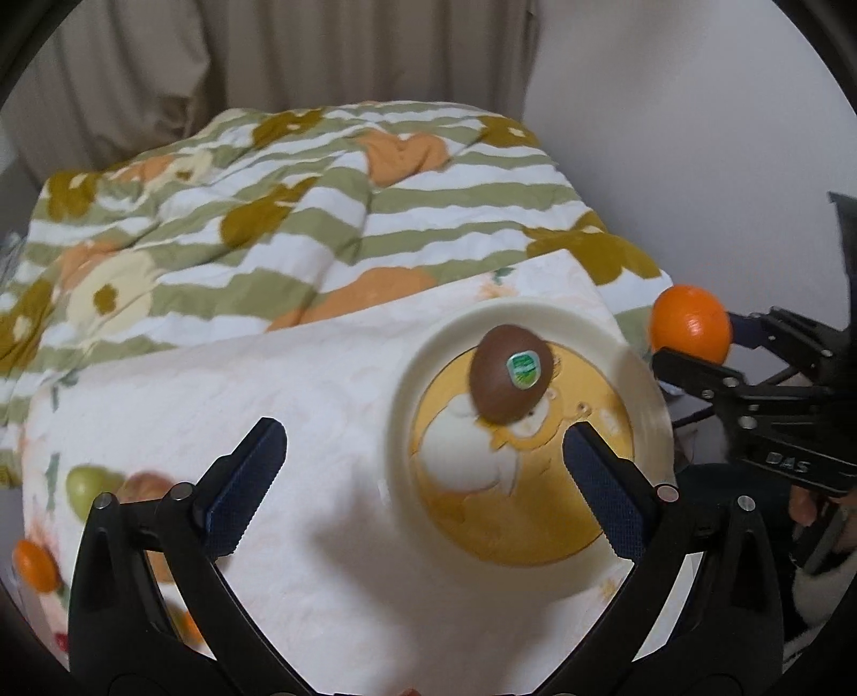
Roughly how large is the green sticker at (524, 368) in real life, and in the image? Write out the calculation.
Real size ≈ 2.1 cm
Edges: (518, 352), (532, 386)
Size in pixels = √((532 - 518)² + (386 - 352)²) = 37 px
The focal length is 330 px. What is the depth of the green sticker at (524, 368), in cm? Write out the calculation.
Distance from the camera = focal length × real size / size in pixels = 330 × 2.1 / 37 = 18.7 cm
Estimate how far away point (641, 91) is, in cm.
50.0
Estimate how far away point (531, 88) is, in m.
0.910
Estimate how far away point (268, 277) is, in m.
0.414
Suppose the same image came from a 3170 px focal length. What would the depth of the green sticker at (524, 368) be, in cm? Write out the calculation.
Distance from the camera = focal length × real size / size in pixels = 3170 × 2.1 / 37 = 179.9 cm
